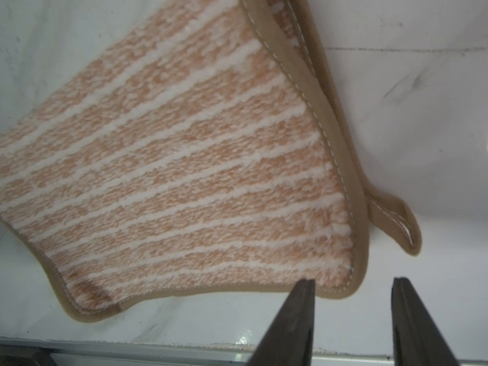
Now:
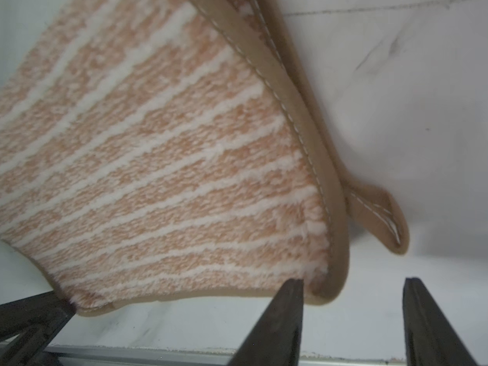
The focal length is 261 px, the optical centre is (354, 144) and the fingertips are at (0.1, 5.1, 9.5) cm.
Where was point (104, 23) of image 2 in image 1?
[174, 47]
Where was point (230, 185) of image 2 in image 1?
[264, 190]
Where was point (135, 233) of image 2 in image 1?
[162, 229]
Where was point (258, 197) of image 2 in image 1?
[290, 201]
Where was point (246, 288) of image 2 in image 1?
[267, 284]
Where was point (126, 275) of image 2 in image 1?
[145, 270]
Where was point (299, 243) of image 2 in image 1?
[324, 242]
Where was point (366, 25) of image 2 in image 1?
[394, 62]
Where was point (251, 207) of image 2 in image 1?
[283, 209]
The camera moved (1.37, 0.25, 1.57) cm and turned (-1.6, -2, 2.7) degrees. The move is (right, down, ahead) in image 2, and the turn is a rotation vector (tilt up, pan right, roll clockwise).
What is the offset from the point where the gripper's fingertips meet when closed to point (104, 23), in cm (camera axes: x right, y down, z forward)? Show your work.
Match in image 1: (174, 47)
Lens distortion: small
With the camera's turn undone = (174, 47) rotated by (1.6, 2, -2.7) degrees = (181, 49)
Shift in x = 181 - 104 = 77 px
Pixels from centre = 181 - 354 = -173 px
Depth = (focal length * move right - pixels from centre * move ahead) / shift = (261 * 1.37 - (-173) * 1.57) / 77 = (357.57 - (-271.61)) / 77 = 629.18 / 77 = 8.2 cm
Right of the camera ~ -7.9 cm
Down from the camera ~ -3.6 cm
From the fingertips = (right, down, depth) - fingertips = (-7.9, -3.6, 8.2) - (0.1, 5.1, 9.5) = (-8.0, -8.7, -1.3) cm
Is that point where the fingertips would close? no
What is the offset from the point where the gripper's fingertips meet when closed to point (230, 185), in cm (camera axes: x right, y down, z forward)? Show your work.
Match in image 1: (264, 190)
Lens distortion: small
With the camera's turn undone = (264, 190) rotated by (1.6, 2, -2.7) degrees = (277, 186)
Shift in x = 277 - 230 = 47 px
Pixels from centre = 277 - 354 = -77 px
Depth = (focal length * move right - pixels from centre * move ahead) / shift = (261 * 1.37 - (-77) * 1.57) / 47 = (357.57 - (-120.89)) / 47 = 478.46 / 47 = 10.2 cm
Right of the camera = (x - centre x) * depth / focal length = (230 - 354) * 10.2 / 261 = -4.8 cm
Down from the camera = (y - centre y) * depth / focal length = (185 - 144) * 10.2 / 261 = 1.6 cm
From the fingertips = (right, down, depth) - fingertips = (-4.8, 1.6, 10.2) - (0.1, 5.1, 9.5) = (-4.9, -3.5, 0.7) cm
Is that point where the fingertips would close? no
